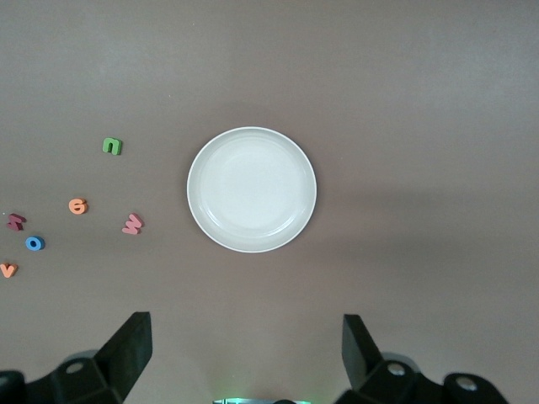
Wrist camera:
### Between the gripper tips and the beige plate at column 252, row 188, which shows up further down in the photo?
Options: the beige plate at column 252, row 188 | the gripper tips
the gripper tips

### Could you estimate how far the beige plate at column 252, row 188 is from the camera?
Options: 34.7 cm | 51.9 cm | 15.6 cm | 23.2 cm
51.9 cm

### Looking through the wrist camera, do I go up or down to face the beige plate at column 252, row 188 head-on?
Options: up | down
up

